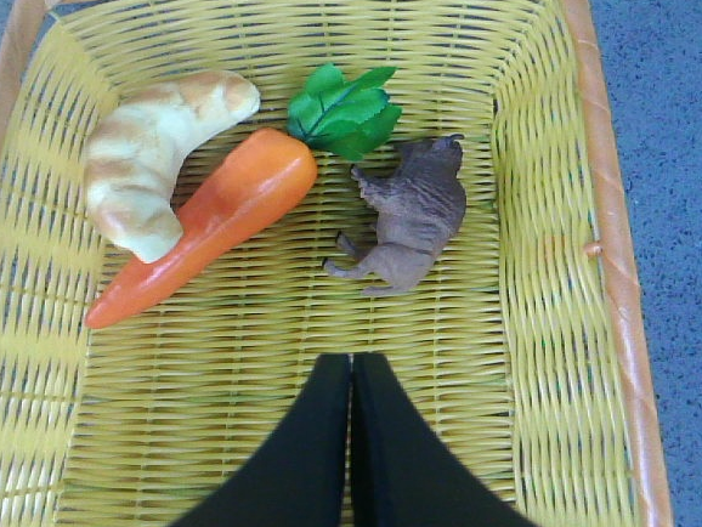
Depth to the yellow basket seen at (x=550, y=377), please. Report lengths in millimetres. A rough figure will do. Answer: About 275 mm
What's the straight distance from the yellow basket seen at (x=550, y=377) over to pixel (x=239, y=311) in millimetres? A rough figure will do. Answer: About 156 mm
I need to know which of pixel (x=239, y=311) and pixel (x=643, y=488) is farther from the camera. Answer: Pixel (x=239, y=311)
